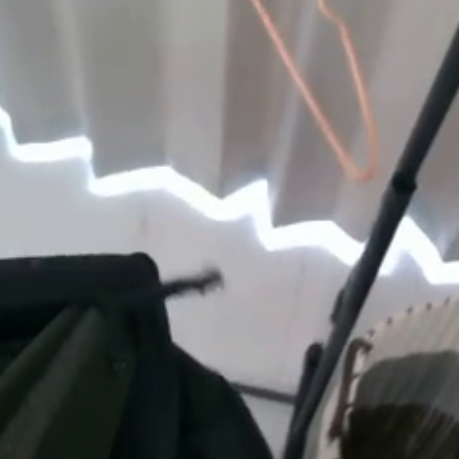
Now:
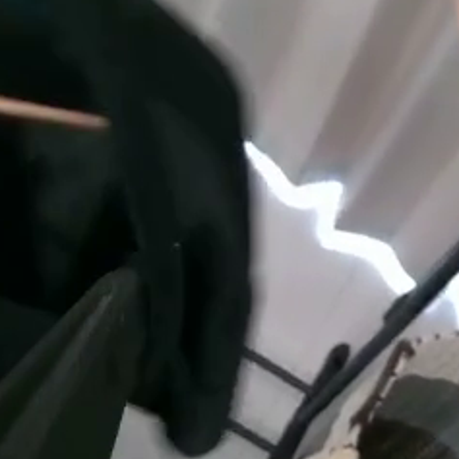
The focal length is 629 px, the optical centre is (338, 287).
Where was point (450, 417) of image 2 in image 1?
[435, 385]
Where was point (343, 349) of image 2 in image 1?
[316, 348]
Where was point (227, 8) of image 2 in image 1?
[88, 47]
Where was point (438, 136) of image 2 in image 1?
[340, 109]
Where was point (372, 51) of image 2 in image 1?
[245, 46]
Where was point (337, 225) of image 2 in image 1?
[275, 222]
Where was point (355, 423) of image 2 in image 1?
[333, 436]
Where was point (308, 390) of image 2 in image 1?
[295, 400]
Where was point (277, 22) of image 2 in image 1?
[142, 46]
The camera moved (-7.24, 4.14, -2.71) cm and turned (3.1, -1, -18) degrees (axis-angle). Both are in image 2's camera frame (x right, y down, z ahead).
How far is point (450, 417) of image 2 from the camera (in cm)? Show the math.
Same point in image 1: (435, 385)
Lens distortion: small
With the camera's turn undone = (435, 385) rotated by (-3.1, 1, 18) degrees = (406, 447)
Disparity in x = 406 - 450 = -44 px
Pixels from centre = 406 - 338 = 68 px
Depth = (focal length * move right - pixels from centre * move ahead) / disparity = (629 * (-7.24) - 68 * (-2.71)) / (-44) = (-4553.96 - (-184.28)) / (-44) = -4369.68 / (-44) = 99.3 cm
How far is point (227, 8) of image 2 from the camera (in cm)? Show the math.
Same point in image 1: (88, 47)
Lens distortion: small
With the camera's turn undone = (88, 47) rotated by (-3.1, 1, 18) degrees = (184, 24)
Disparity in x = 184 - 227 = -43 px
Pixels from centre = 184 - 338 = -154 px
Depth = (focal length * move right - pixels from centre * move ahead) / disparity = (629 * (-7.24) - (-154) * (-2.71)) / (-43) = (-4553.96 - 417.34) / (-43) = -4971.3 / (-43) = 115.6 cm
